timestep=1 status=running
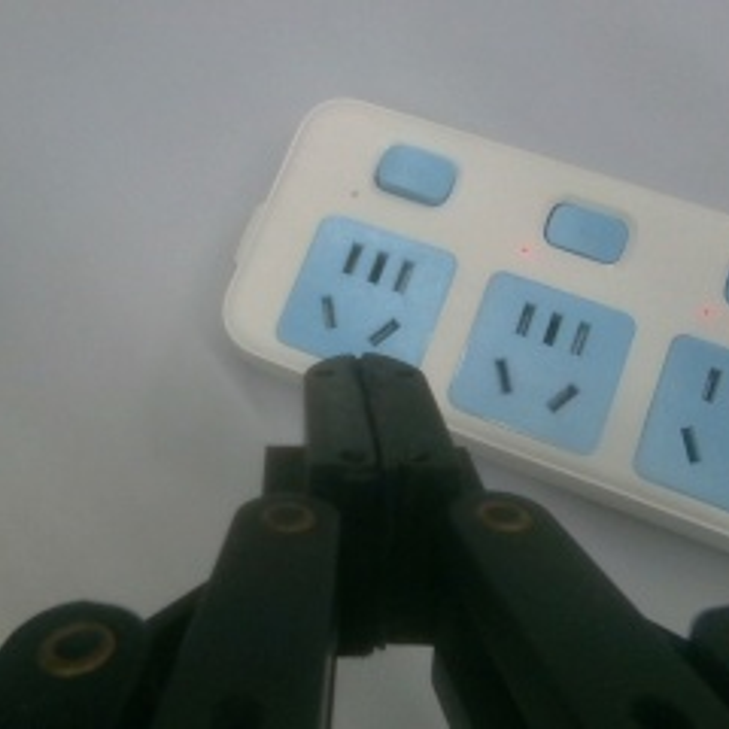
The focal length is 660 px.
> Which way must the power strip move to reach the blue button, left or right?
left
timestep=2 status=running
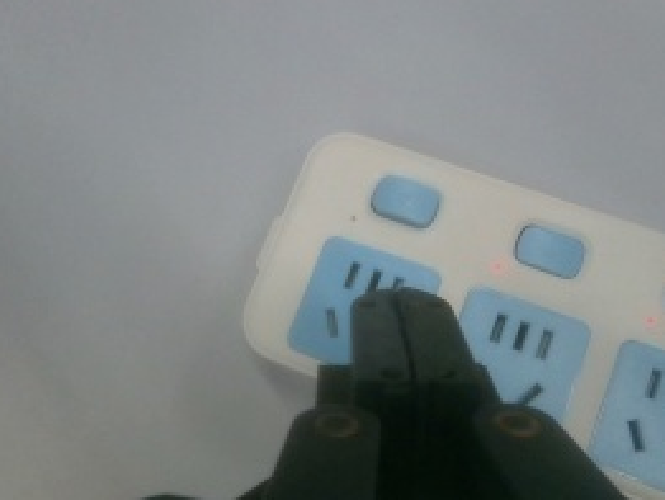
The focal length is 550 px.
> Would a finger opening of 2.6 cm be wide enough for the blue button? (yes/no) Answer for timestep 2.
yes
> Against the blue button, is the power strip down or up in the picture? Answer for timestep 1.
down
